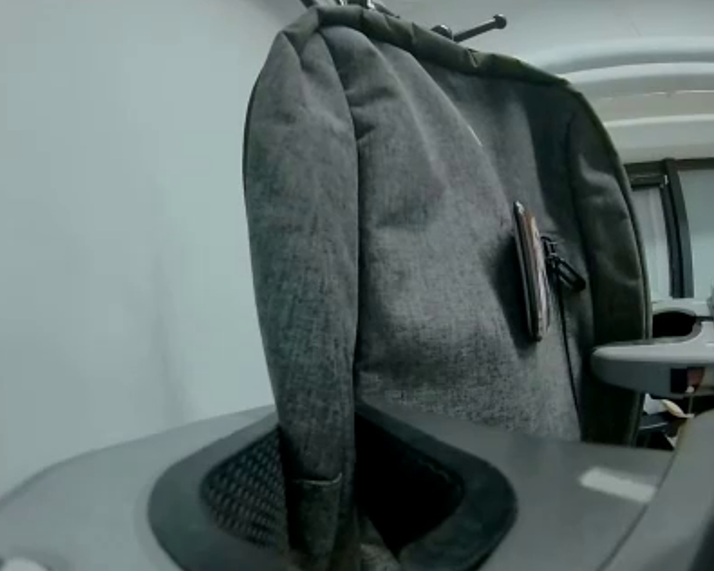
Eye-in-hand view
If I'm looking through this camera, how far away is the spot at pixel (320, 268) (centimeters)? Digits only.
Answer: 9.0
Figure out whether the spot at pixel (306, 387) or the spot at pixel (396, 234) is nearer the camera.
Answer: spot at pixel (306, 387)
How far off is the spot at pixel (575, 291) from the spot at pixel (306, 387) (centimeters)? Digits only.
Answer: 20.2
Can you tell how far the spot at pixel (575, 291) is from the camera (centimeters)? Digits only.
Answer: 17.6
